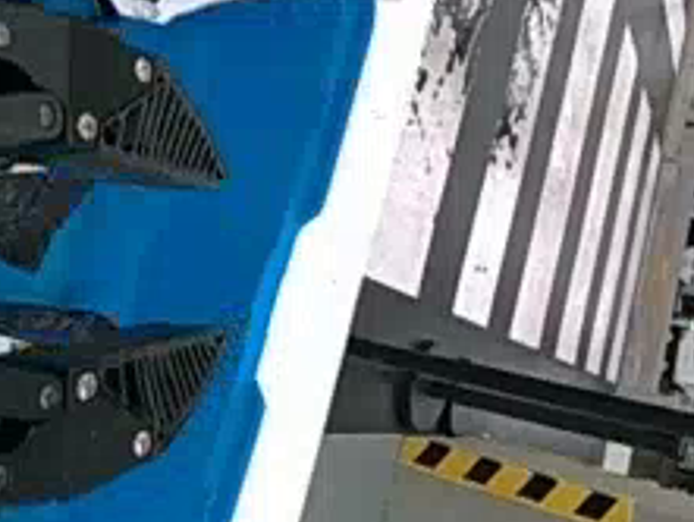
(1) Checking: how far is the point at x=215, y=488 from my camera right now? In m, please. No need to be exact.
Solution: 0.3 m
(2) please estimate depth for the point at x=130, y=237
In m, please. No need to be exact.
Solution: 0.3 m
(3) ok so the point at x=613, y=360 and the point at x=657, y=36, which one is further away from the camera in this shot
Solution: the point at x=613, y=360
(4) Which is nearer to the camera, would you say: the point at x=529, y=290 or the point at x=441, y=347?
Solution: the point at x=441, y=347
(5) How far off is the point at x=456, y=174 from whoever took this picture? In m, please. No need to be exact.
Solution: 2.4 m
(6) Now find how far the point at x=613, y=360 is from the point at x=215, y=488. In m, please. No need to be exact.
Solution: 5.8 m
